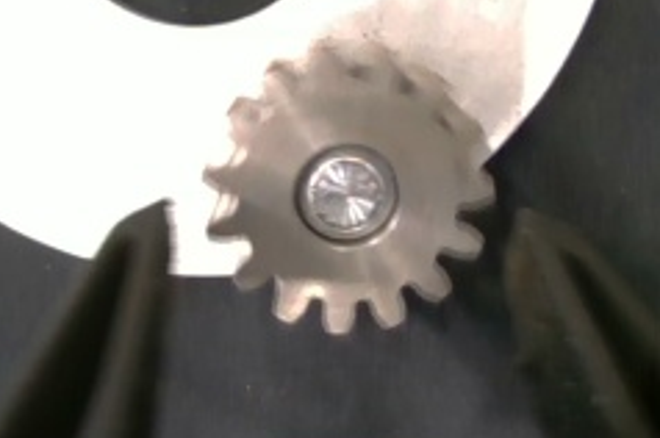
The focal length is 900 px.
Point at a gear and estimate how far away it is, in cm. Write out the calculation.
Location: (350, 178)
Endpoints: (244, 100), (444, 271)
Apparent span = sqrt((444 - 244)^2 + (271 - 100)^2) = 263 px
Real span ≈ 3.6 cm
Distance from the camera = focal length * real span / apparent span = 900 * 3.6 / 263 = 12.3 cm
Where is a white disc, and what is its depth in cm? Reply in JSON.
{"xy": [54, 98], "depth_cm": 15.2}
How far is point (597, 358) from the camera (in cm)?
9.5
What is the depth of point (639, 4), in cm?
15.4
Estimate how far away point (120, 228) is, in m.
0.118
